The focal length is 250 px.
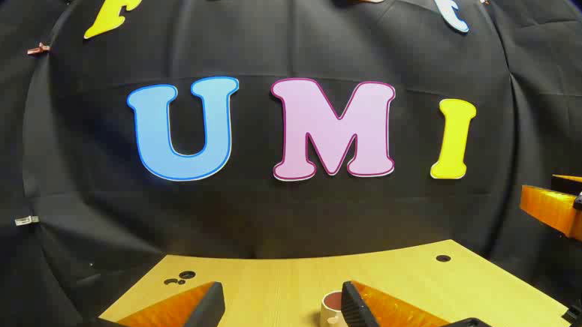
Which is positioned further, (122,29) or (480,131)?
(480,131)

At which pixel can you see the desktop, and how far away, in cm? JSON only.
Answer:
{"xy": [272, 293], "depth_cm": 52.2}

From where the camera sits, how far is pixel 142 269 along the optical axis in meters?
0.64

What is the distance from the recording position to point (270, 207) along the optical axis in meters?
0.66

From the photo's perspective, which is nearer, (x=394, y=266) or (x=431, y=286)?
(x=431, y=286)

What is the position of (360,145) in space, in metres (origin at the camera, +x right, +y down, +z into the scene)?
(0.188, -0.059, 0.636)

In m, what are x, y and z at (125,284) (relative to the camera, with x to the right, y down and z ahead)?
(-0.537, 0.435, 0.548)

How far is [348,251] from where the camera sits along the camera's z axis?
2.310ft

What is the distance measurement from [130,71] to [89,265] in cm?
72.8

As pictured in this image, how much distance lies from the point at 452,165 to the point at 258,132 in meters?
0.61

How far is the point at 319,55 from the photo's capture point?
0.57 meters

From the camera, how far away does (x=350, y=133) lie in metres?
0.63

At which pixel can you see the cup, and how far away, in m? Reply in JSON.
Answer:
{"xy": [331, 318], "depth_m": 0.322}

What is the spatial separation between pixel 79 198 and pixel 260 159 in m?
0.64

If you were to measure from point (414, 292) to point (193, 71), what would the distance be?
87.4 cm

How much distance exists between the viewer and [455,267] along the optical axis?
550 mm

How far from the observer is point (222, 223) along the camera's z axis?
0.66 metres

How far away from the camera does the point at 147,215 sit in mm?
627
